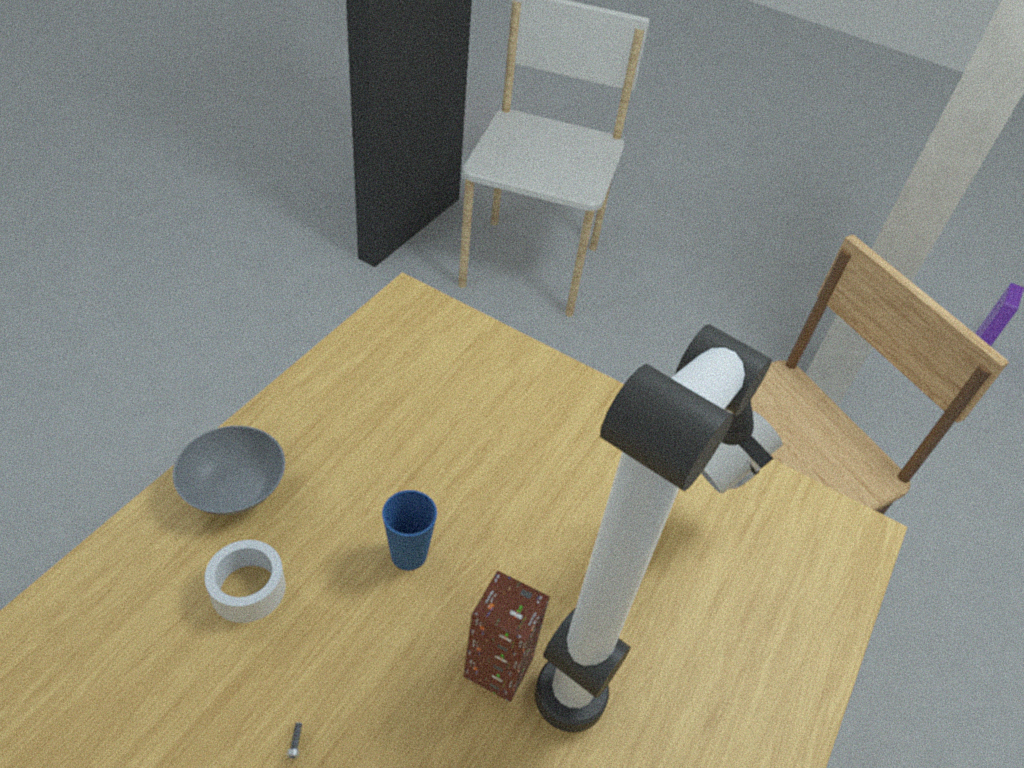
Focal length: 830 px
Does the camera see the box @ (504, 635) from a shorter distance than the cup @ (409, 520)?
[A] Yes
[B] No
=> [A] Yes
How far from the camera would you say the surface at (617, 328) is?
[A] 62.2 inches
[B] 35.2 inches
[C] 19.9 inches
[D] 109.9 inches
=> [D] 109.9 inches
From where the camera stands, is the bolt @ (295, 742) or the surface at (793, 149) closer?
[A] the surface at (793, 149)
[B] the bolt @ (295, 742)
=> [B] the bolt @ (295, 742)
